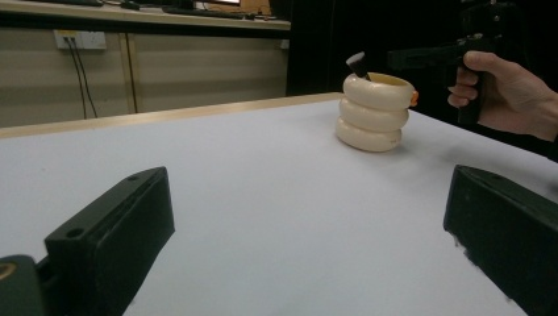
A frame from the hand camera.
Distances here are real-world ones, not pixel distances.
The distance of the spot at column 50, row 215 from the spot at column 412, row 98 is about 0.426 m.
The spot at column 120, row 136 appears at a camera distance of 0.379 m.
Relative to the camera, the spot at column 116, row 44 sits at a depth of 1.266 m.
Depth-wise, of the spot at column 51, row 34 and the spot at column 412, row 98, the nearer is the spot at column 412, row 98.
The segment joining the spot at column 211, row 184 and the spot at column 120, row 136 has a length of 0.167 m.
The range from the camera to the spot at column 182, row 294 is 0.191 m.
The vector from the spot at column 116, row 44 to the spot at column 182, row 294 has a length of 1.398 m.
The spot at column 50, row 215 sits 0.239 m from the camera.
